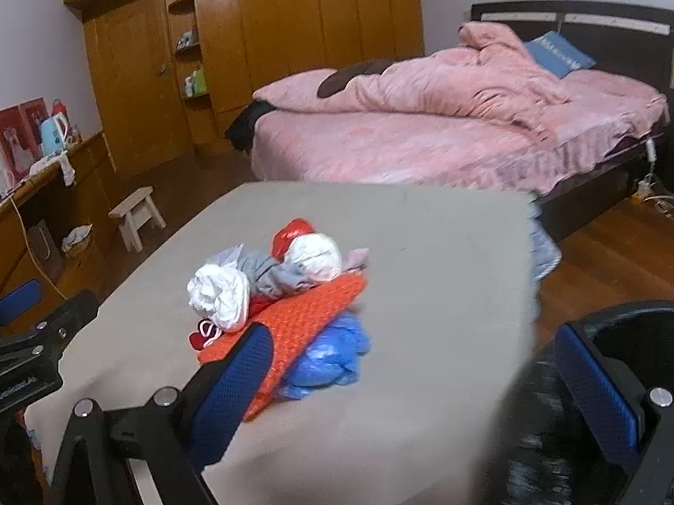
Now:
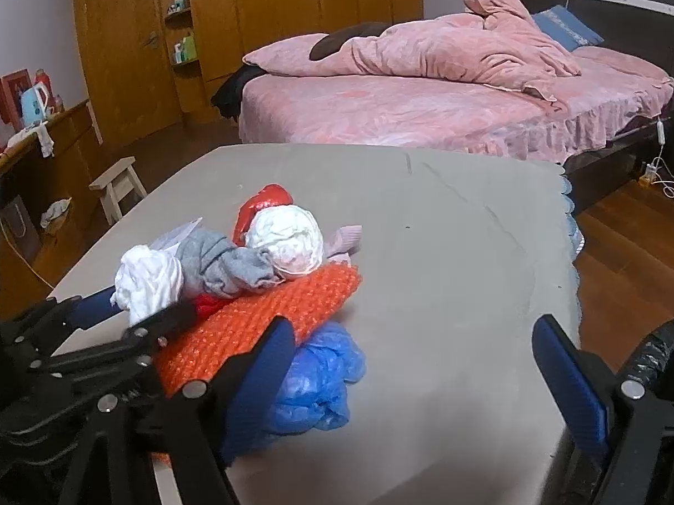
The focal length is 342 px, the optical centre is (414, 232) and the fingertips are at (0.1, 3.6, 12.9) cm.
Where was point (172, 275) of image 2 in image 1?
[244, 282]
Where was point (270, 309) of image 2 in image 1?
[305, 305]
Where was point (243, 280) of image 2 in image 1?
[287, 284]
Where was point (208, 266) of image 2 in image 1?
[260, 276]
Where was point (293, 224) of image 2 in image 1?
[320, 246]
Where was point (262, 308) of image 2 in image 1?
[300, 304]
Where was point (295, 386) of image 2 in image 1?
[323, 350]
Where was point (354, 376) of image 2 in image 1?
[363, 349]
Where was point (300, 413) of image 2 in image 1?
[327, 369]
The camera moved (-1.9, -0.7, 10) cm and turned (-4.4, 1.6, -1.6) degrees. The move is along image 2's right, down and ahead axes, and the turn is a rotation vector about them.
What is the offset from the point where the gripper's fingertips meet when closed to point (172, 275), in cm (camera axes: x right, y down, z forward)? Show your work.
Match in image 1: (244, 282)
Lens distortion: too large to triangulate
Estimated depth: about 15.1 cm
Right of the camera: about -13.2 cm
Down from the camera: about 2.4 cm
From the fingertips = (right, down, depth) - fingertips = (-13.2, 2.4, 15.1) - (0.1, 3.6, 12.9) = (-13.3, -1.2, 2.2) cm
Would the fingertips close on that exact spot? no
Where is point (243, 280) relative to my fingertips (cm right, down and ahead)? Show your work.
Match in image 1: (287, 284)
Lens distortion: too large to triangulate
Estimated depth: about 18.1 cm
Right of the camera: about -10.0 cm
Down from the camera: about 2.8 cm
From the fingertips = (right, down, depth) - fingertips = (-10.0, 2.8, 18.1) - (0.1, 3.6, 12.9) = (-10.1, -0.8, 5.2) cm
Would the fingertips close on that exact spot? no
